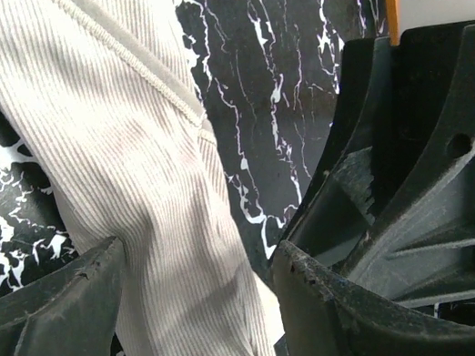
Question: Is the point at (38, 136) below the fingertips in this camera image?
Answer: No.

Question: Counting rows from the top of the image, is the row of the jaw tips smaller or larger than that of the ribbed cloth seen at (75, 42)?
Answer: Larger.

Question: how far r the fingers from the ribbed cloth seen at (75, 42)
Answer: 0.083 meters.

